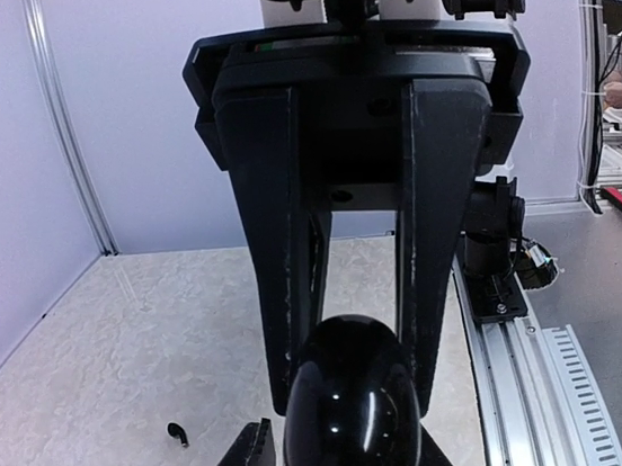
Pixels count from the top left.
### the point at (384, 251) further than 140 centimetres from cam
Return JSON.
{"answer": false}

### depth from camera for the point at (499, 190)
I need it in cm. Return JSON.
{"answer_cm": 40.3}

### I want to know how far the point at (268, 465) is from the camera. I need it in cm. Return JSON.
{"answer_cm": 7.7}

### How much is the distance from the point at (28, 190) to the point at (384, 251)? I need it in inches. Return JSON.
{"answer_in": 26.9}

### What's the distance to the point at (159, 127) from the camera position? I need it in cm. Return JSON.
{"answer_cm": 71.8}

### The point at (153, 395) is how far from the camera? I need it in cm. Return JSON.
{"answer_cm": 42.4}

